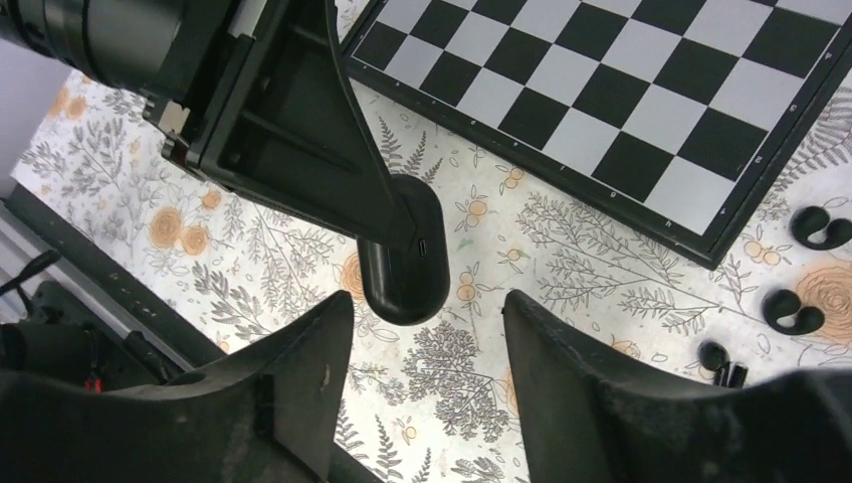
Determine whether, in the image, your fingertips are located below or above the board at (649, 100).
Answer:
below
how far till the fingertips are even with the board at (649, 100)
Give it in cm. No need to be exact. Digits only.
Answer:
16
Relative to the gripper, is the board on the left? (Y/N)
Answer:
N
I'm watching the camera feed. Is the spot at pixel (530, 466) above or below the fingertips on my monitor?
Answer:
below
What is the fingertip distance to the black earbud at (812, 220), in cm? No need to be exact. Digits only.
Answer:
23
